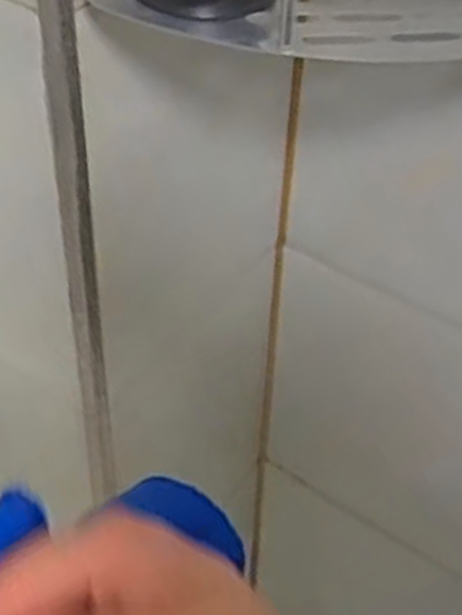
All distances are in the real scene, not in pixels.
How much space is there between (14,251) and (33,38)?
0.530 ft

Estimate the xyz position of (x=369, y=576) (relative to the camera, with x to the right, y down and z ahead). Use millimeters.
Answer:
(130, 248, 878)

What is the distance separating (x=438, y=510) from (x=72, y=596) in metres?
0.625

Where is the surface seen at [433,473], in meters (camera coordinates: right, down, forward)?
(0.171, 0.138, 0.776)

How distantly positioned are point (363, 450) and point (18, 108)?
492mm

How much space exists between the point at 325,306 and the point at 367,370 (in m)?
0.066

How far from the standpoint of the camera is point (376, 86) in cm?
56.5

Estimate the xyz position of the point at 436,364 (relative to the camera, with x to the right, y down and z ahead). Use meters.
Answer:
(0.160, 0.043, 0.702)

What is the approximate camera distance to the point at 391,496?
82.5 cm

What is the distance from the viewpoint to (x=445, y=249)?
24.76 inches

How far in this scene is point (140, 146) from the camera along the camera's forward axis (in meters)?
0.513

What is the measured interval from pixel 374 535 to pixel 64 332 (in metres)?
0.428

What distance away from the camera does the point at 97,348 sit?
22.04 inches

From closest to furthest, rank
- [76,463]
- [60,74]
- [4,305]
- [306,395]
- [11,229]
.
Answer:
[60,74] → [11,229] → [4,305] → [76,463] → [306,395]

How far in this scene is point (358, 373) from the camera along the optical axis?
77.2 centimetres

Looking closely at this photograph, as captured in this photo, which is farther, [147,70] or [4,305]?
[4,305]

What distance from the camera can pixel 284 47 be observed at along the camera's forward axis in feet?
1.165

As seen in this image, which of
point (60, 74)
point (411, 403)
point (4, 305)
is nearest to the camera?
point (60, 74)

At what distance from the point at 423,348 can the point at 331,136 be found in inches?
7.53

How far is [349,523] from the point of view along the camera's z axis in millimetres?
872

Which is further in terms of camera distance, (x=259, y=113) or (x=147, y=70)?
(x=259, y=113)

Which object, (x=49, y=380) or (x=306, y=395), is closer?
(x=49, y=380)

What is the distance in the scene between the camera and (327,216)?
2.214 ft
